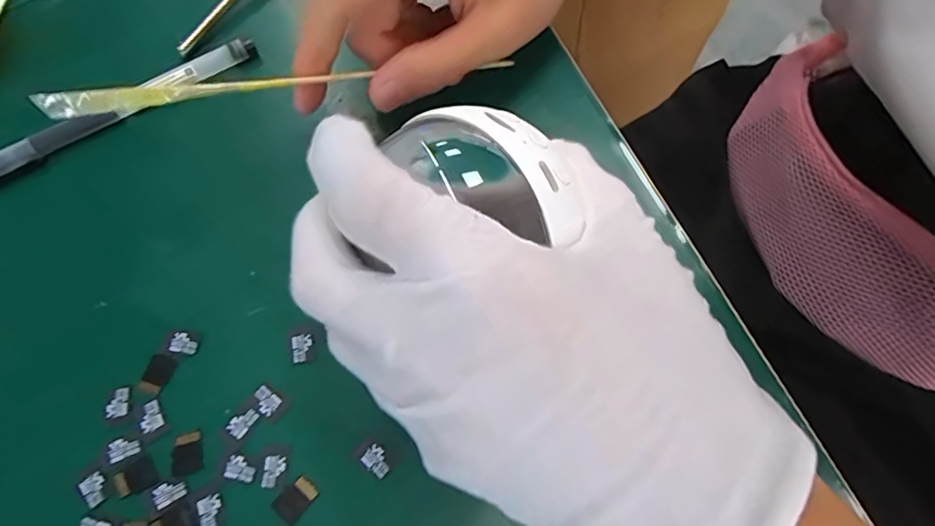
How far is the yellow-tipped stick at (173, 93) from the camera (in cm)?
19.4
